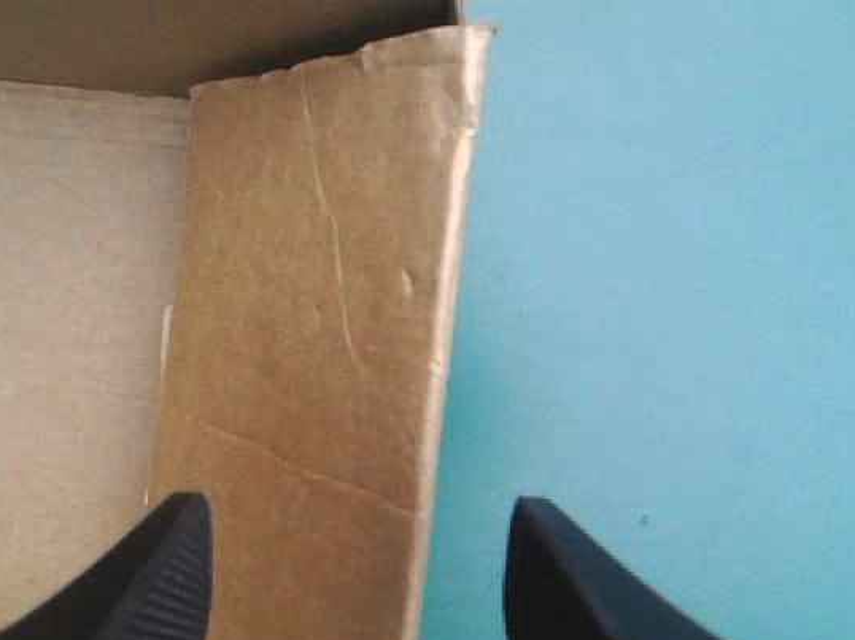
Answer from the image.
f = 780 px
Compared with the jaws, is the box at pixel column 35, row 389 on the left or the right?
left
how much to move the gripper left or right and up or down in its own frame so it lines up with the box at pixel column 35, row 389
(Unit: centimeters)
left by 9.8; down by 2.6
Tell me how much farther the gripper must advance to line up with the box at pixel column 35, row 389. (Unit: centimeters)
11.9
